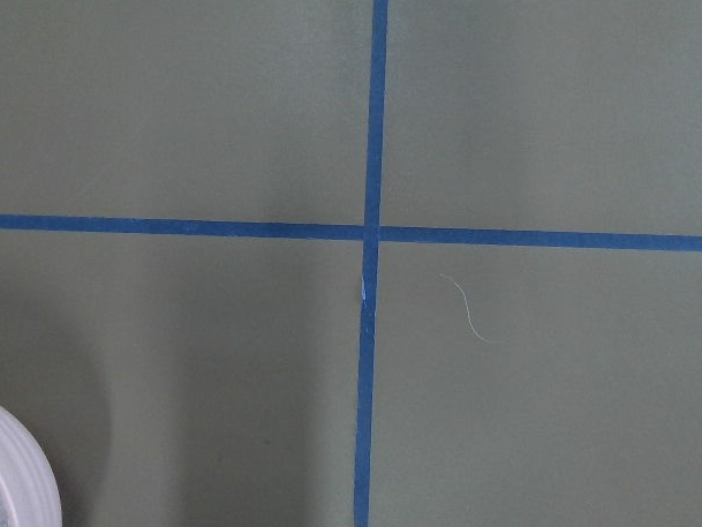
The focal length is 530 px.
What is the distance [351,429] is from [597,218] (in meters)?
0.213

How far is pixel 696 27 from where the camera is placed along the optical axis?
0.354 meters

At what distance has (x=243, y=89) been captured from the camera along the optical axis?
1.193 feet

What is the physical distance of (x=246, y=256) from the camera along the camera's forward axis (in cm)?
35.7

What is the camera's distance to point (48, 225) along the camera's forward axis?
36.3cm

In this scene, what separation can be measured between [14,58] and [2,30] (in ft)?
0.074

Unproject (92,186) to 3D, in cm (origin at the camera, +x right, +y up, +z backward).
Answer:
(-17.6, 5.3, -36.3)

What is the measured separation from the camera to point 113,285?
0.359 meters

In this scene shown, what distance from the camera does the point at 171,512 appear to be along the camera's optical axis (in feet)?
1.141

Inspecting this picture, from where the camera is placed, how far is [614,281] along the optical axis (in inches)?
13.63

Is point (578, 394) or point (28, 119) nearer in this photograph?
point (578, 394)

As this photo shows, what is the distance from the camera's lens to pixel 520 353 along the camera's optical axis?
0.346m

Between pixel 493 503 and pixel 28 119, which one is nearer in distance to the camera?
pixel 493 503

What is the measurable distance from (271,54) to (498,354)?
0.252m

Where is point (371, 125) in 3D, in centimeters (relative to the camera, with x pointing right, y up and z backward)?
(1.4, 9.3, -35.9)

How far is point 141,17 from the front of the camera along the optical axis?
0.369 meters

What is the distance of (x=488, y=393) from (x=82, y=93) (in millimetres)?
341

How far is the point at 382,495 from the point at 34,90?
36.1 cm

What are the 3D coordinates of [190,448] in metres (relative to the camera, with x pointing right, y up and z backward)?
(-0.105, -0.121, -0.350)

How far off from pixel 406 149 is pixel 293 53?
0.102m
